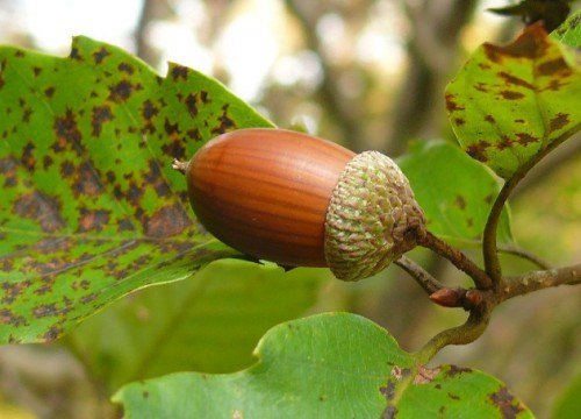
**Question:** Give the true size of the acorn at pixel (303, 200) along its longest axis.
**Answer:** 0.025 meters.

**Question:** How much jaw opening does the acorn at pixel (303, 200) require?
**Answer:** 0.013 meters.

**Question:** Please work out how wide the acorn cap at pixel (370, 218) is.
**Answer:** 0.012 meters.

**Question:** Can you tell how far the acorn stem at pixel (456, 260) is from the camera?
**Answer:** 0.109 meters.

